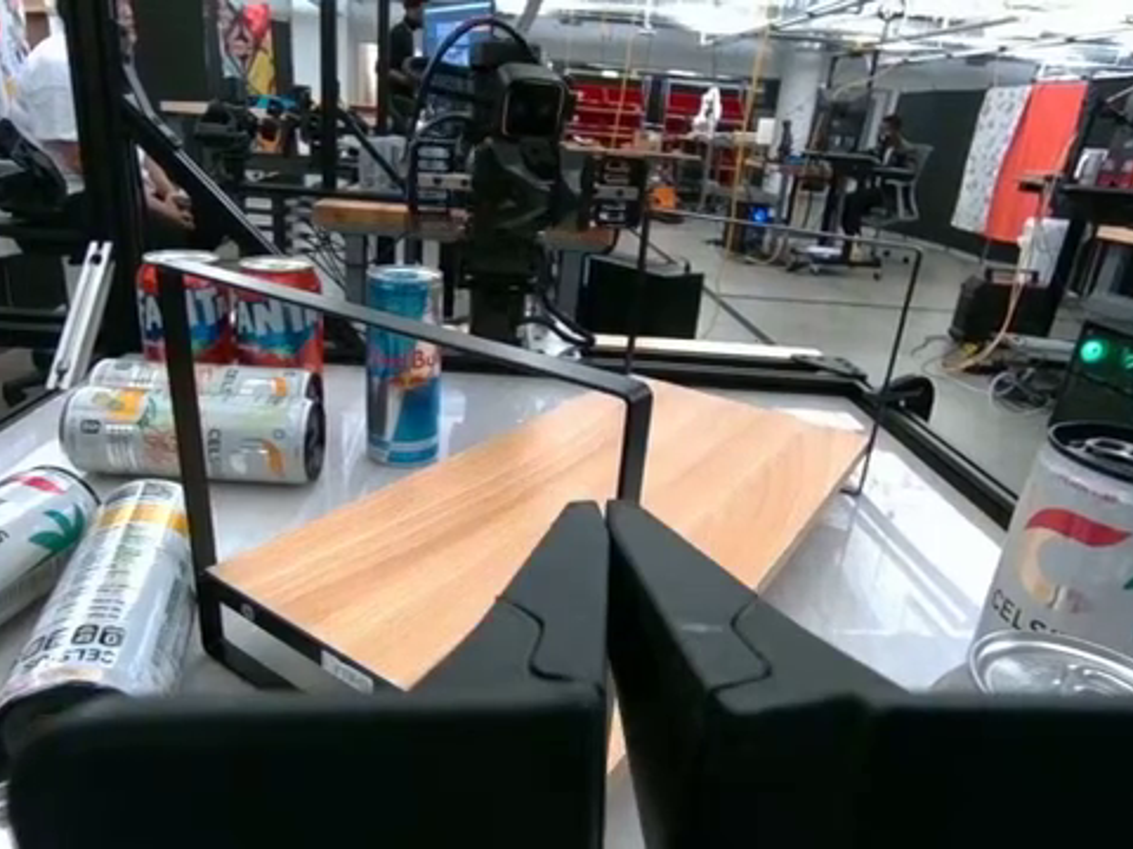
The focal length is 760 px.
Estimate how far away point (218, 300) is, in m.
0.600
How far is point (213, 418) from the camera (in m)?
0.485
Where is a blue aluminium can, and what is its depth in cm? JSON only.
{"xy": [402, 284], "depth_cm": 51.4}
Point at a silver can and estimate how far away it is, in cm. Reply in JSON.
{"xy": [109, 640], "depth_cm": 27.4}
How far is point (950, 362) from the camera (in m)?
3.918
